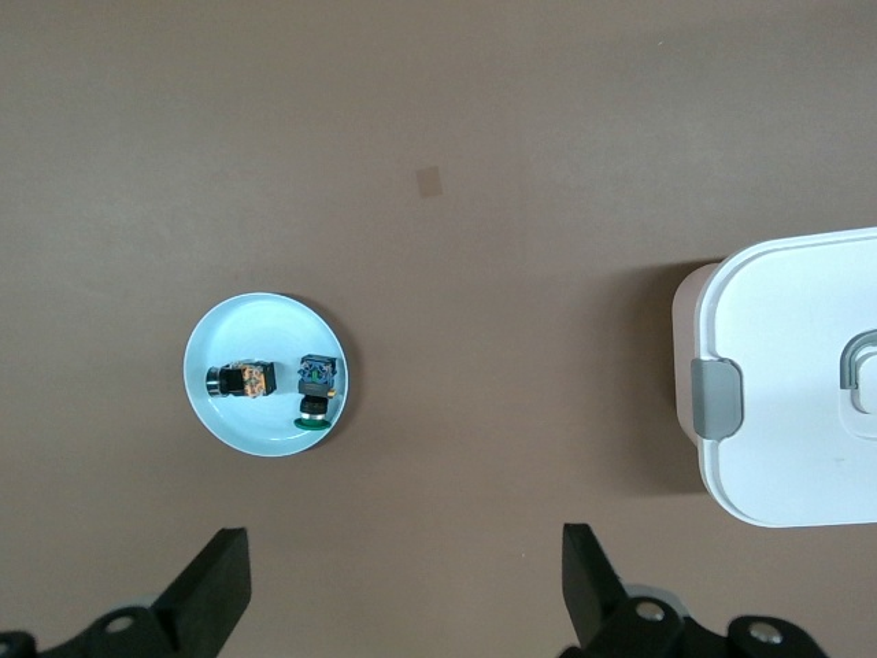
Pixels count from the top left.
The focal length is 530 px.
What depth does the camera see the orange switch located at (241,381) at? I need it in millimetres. approximately 566 mm
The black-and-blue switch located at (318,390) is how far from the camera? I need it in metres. approximately 0.566 m
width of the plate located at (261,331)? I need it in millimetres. approximately 187 mm
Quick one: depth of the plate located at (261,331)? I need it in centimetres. approximately 58.8 cm
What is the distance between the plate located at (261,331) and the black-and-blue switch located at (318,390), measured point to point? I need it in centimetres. approximately 9.6 cm
